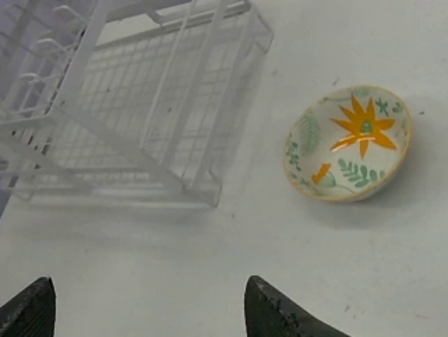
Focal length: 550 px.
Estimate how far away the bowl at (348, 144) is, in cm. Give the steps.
True size: about 11.3 cm
Opposite edges: (285, 144), (409, 144)
Size in pixels = 409 - 285 = 124 px
Distance = focal length * true size / size in pixels = 550 * 11.3 / 124 = 50.1 cm
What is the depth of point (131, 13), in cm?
90.8
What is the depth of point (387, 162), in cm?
51.4
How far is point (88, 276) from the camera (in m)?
0.72
